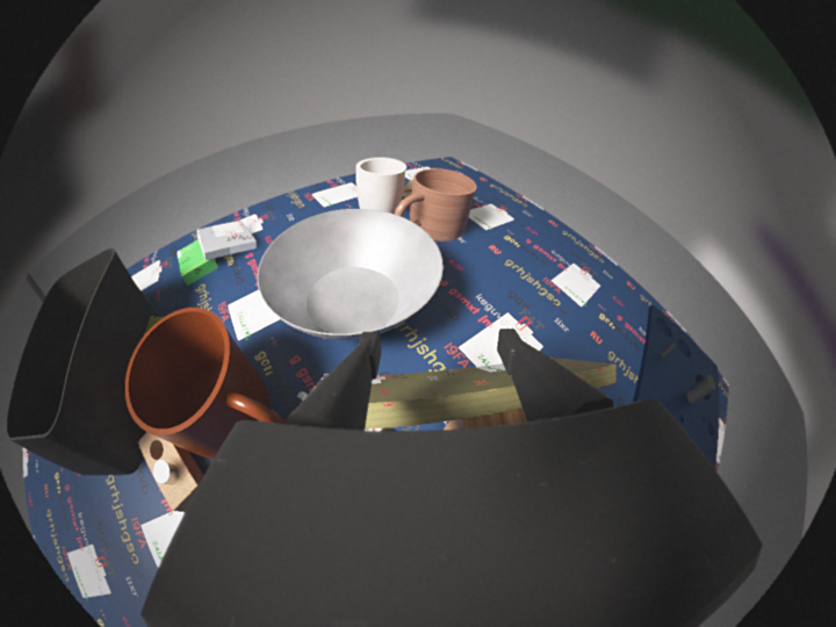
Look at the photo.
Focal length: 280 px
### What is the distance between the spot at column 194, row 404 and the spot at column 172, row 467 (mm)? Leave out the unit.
67

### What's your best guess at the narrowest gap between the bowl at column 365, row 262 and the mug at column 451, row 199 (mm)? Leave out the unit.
24

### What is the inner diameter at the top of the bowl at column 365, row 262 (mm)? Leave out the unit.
160

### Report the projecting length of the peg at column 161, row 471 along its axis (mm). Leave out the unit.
12

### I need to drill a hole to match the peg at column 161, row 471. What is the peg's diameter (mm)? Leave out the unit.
18

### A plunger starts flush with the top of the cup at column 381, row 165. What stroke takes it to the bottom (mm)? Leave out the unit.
69

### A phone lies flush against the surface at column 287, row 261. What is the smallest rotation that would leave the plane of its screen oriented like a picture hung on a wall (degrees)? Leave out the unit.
32

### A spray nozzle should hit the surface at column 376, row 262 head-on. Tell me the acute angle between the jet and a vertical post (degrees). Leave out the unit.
51

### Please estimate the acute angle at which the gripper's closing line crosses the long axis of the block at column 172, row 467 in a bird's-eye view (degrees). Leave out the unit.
37

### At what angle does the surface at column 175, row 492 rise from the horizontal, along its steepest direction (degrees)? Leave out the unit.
0

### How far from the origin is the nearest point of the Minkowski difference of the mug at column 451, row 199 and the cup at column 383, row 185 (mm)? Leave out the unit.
15

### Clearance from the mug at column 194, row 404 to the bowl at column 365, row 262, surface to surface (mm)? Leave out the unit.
35

